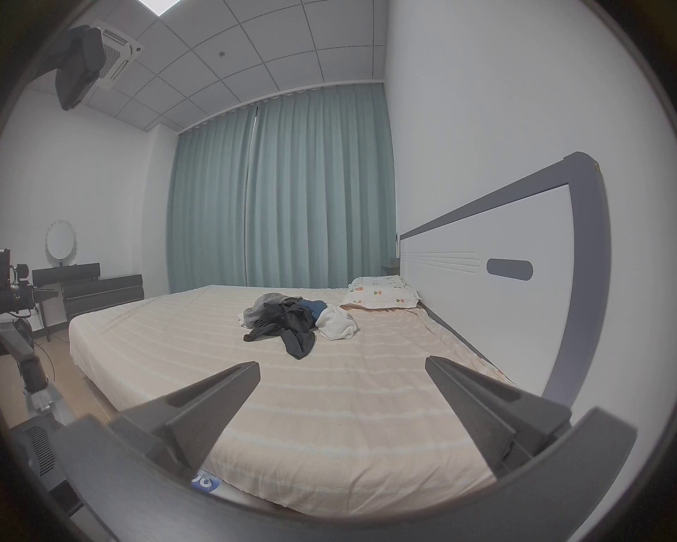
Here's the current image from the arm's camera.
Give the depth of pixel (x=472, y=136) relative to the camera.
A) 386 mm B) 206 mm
A)

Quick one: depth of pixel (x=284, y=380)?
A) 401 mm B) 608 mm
A)

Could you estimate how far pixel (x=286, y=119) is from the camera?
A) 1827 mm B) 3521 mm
A)

